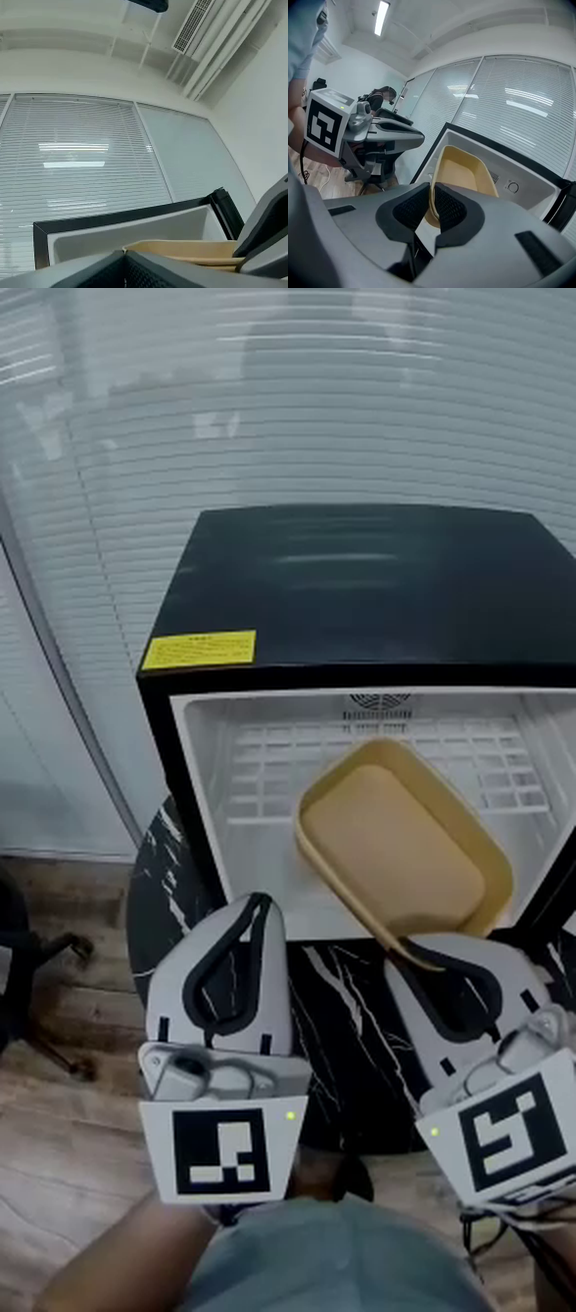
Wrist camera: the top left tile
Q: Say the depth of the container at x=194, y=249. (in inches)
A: About 7.3 in.
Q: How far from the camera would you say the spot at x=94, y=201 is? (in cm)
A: About 71.9 cm.
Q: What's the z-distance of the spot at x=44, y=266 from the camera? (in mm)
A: About 131 mm.
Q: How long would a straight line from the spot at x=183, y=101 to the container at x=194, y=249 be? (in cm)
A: About 196.6 cm.
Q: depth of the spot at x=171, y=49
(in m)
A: About 2.103 m.
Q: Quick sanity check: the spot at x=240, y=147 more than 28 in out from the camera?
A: Yes.
